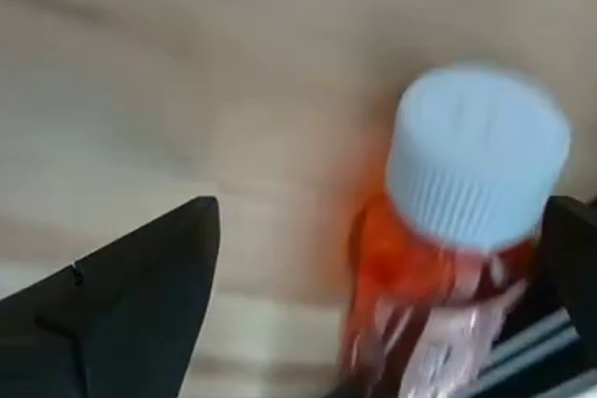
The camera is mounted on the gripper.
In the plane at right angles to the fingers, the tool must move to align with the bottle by 1 centimeter to the right and 4 centimeters down.
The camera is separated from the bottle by 13 centimeters.
